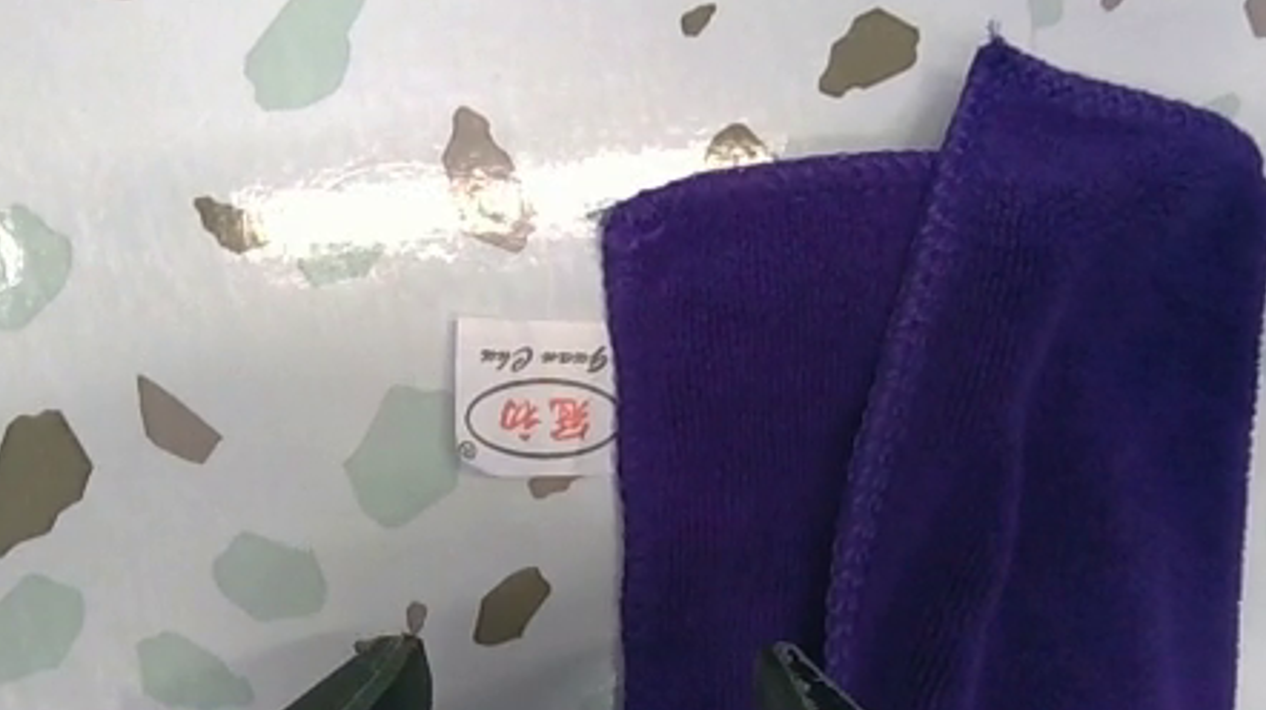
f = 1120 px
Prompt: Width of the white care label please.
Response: Approximately 0.9 in.

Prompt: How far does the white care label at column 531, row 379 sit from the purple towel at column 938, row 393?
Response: The distance is about 2.4 in.

